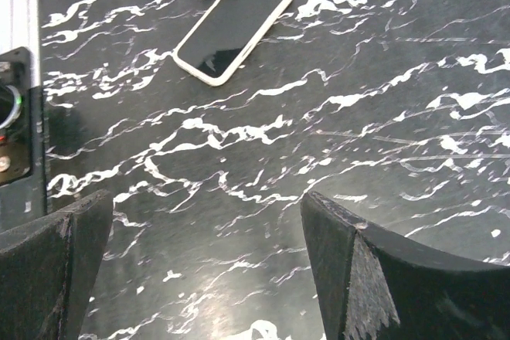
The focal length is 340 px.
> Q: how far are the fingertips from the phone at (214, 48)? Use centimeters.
The phone at (214, 48) is 27.7 cm away.
